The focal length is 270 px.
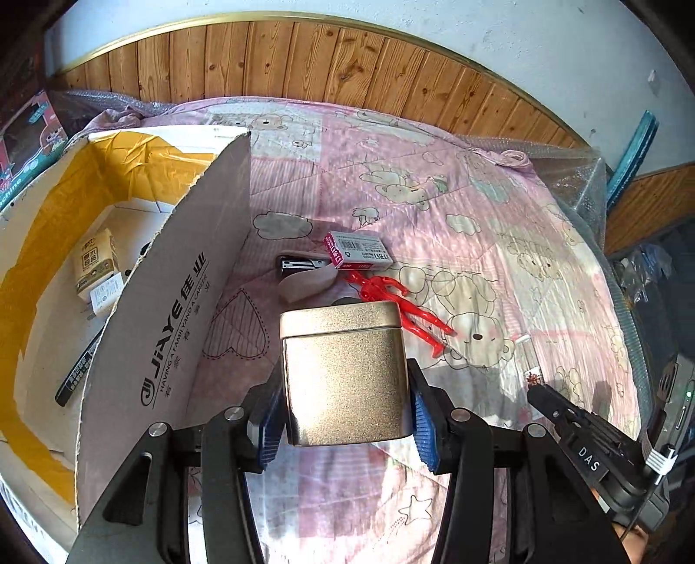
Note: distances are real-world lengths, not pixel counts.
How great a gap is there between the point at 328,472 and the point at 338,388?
13.4cm

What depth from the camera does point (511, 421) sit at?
0.222 metres

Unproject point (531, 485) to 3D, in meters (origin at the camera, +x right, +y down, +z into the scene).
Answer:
(0.048, 0.050, 0.043)

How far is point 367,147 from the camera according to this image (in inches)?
17.03

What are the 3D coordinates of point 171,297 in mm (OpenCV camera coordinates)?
(-101, 2, 130)

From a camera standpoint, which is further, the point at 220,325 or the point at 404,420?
the point at 220,325

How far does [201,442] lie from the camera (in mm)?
64

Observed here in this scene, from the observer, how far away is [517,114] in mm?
473

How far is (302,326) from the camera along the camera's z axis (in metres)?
0.097

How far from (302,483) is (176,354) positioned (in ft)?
0.429

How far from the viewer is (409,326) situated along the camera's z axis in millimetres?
250

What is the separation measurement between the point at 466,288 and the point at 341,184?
218 millimetres

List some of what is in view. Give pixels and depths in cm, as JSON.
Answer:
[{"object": "cardboard box", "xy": [173, 312], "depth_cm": 13.5}, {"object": "gold tin", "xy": [343, 373], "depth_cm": 9.0}]

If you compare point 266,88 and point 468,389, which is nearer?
point 468,389

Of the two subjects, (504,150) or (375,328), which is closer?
(375,328)

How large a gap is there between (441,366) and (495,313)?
0.117 metres

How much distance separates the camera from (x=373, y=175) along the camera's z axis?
383 mm

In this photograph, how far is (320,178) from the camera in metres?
0.349
